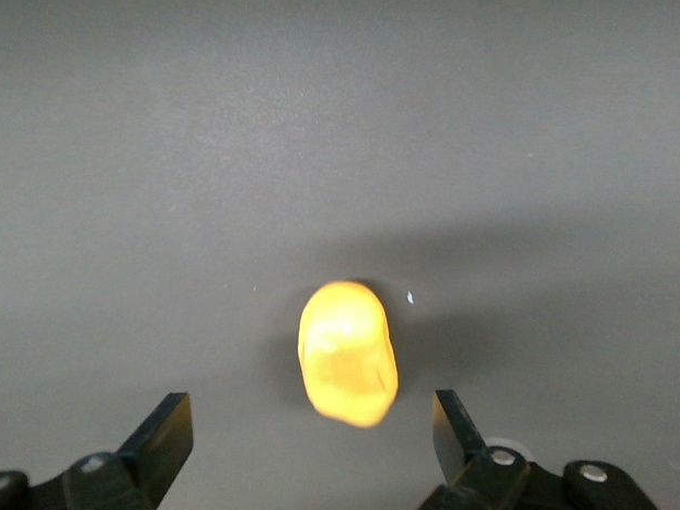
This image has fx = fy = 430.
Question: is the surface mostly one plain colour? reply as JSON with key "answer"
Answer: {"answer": "yes"}

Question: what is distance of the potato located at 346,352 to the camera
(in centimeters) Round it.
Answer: 25 centimetres

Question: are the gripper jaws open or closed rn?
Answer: open

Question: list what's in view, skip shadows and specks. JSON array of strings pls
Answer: ["yellow rounded lump", "black gripper fingers", "grey surface"]

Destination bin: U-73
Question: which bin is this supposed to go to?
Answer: U-73

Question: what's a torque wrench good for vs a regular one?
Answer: It lets you tighten a fastener to a specific torque so you don't over- or under-tighten it.

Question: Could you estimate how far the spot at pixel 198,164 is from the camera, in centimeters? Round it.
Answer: 28 centimetres

